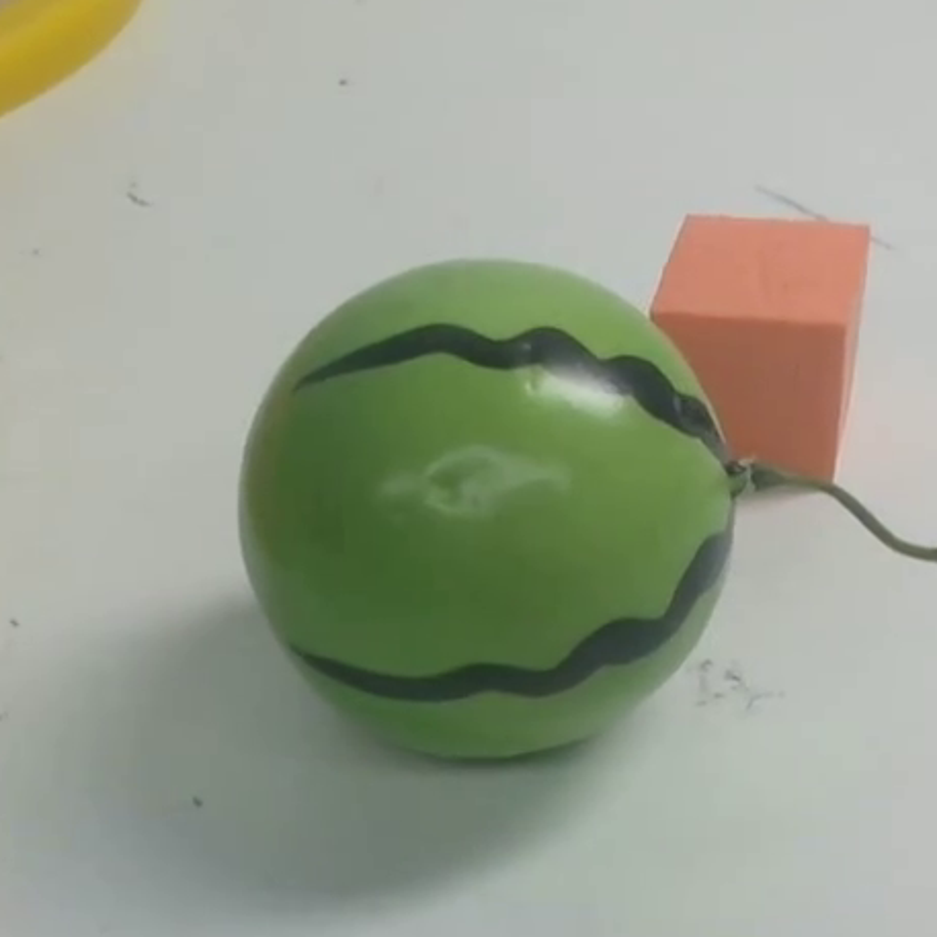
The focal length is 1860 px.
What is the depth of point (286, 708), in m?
0.312
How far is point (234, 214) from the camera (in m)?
0.429
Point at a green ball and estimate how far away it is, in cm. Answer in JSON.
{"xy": [493, 480], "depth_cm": 24.8}
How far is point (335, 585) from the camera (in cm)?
25.9
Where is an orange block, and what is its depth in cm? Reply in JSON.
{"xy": [757, 300], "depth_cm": 31.7}
